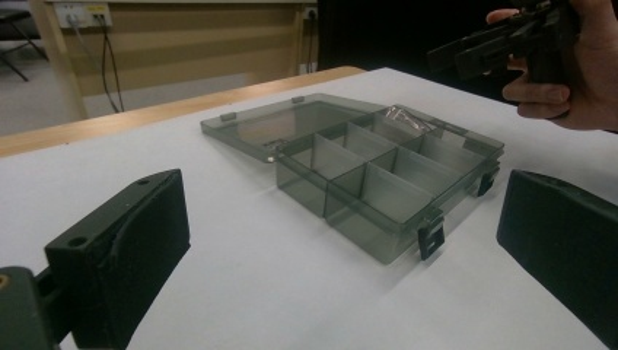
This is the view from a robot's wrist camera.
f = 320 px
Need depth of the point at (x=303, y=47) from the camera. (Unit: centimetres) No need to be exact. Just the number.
188

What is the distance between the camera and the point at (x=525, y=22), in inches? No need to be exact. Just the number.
12

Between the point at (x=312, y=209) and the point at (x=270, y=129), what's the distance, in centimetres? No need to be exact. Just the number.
15

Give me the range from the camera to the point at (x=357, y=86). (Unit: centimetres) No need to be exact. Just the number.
57

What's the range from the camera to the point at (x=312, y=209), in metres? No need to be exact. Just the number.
0.27

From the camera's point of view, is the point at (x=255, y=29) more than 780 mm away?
yep

